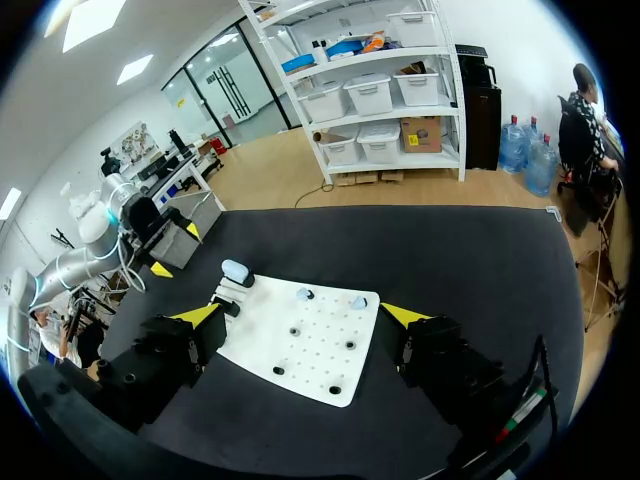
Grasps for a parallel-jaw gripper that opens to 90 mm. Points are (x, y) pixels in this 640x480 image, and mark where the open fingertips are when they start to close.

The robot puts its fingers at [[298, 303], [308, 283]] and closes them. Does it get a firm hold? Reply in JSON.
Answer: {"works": true}

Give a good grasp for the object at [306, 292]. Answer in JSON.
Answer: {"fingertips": [[298, 306], [315, 281]]}

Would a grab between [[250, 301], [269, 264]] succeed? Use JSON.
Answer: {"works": false, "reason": "misses"}

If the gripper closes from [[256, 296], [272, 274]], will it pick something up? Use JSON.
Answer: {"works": false, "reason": "misses"}

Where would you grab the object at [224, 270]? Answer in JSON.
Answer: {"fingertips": [[234, 288], [248, 266]]}

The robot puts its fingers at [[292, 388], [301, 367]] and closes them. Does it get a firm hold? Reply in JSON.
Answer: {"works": false, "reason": "misses"}

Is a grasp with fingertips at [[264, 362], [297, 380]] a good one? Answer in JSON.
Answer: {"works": true}

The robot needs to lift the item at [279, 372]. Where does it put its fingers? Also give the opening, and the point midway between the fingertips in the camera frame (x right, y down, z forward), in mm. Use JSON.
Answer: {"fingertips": [[275, 381], [284, 361]], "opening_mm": 32, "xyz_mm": [-36, 182, 234]}

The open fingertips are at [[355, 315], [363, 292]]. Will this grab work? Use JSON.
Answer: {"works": true}

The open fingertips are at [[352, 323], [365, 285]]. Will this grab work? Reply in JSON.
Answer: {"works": true}

